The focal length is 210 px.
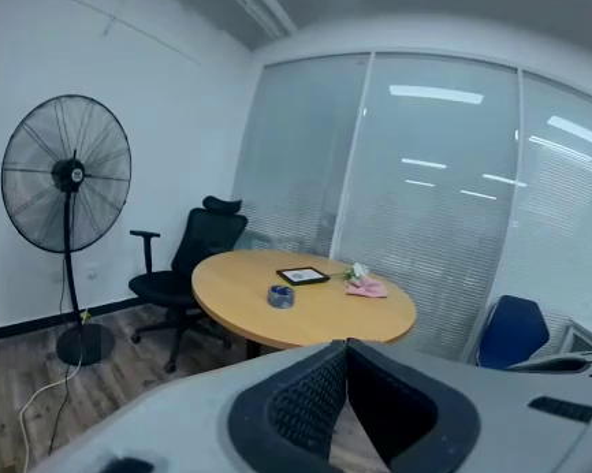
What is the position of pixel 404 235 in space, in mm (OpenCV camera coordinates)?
(664, -5, 1162)

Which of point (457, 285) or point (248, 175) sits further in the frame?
point (248, 175)

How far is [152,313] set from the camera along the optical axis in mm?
1522

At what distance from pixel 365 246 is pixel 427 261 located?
0.406 m

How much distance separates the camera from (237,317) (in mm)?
545

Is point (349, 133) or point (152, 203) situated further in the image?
point (152, 203)

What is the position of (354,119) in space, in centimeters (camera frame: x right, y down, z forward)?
(38.8, -83.0, 129.8)

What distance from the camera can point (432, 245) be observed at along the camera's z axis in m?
1.073

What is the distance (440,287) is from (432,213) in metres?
0.467

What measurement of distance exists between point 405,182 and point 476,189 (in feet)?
1.457

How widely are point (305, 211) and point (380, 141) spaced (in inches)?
28.39

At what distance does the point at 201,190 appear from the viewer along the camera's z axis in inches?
69.82

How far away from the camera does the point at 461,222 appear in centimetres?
97.8

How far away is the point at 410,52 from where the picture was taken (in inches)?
40.75

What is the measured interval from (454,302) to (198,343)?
174.4cm

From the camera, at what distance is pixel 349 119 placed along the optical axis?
51.95 inches

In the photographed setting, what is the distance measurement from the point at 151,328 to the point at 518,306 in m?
2.299

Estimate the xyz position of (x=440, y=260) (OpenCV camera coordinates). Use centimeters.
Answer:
(86.7, 14.7, 104.8)

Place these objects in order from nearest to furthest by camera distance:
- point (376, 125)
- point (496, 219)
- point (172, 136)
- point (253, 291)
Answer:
point (253, 291) < point (496, 219) < point (376, 125) < point (172, 136)

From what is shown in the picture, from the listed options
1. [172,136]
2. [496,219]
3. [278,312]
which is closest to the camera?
[278,312]

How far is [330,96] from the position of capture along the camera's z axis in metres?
1.386

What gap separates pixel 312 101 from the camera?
1461 mm

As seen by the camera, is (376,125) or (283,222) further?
(283,222)
